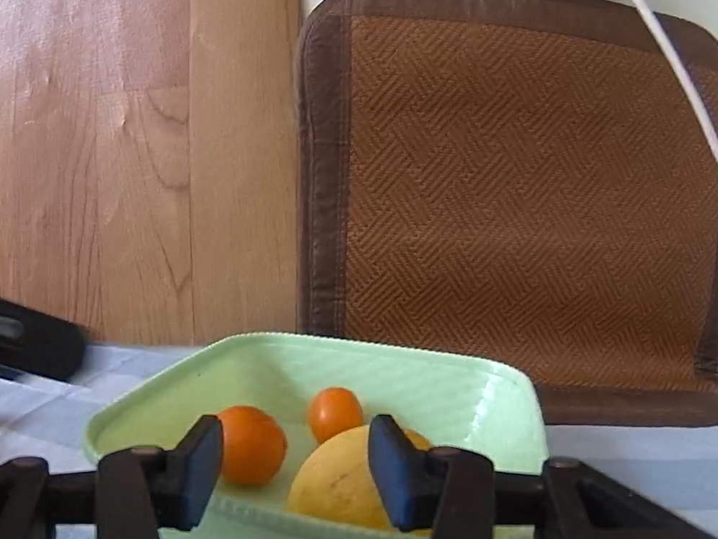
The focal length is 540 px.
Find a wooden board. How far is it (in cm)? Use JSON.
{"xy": [42, 40], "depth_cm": 41.3}
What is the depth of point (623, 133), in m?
0.339
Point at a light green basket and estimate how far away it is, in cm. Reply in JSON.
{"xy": [476, 404], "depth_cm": 27.2}
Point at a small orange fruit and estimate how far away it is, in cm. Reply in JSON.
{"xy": [255, 441], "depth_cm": 23.3}
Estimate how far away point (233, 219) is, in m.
0.423
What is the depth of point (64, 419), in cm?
30.7
